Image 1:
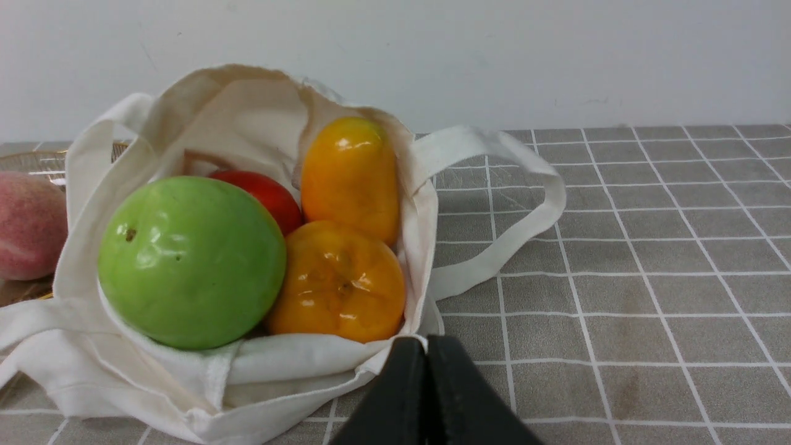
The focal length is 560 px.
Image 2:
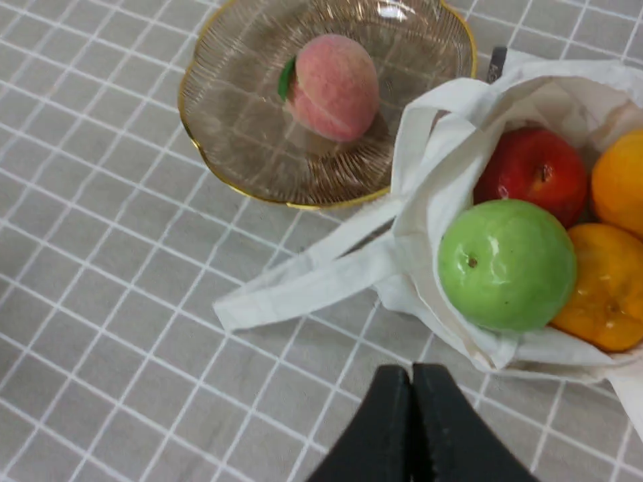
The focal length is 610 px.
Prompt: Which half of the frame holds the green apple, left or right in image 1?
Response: Left

